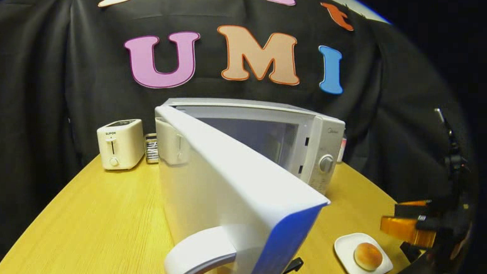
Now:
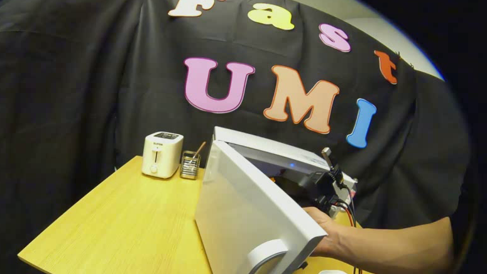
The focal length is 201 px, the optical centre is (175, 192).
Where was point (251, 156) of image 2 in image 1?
[210, 116]
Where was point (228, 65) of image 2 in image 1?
[170, 37]
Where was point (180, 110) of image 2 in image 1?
[133, 95]
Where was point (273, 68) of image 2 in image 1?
[219, 29]
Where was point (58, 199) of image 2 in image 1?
[26, 217]
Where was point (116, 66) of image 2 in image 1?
[54, 67]
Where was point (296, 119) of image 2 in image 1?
[259, 75]
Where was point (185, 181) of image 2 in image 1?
[153, 167]
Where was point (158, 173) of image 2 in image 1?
[120, 165]
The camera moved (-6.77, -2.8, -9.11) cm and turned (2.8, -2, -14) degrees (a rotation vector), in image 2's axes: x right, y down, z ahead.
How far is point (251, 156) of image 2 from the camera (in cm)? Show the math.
In image 1: (210, 116)
Lens distortion: too large to triangulate
Depth by eye ~ 44.3 cm
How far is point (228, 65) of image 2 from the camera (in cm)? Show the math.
In image 1: (170, 37)
Lens distortion: too large to triangulate
Depth by eye ~ 69.8 cm
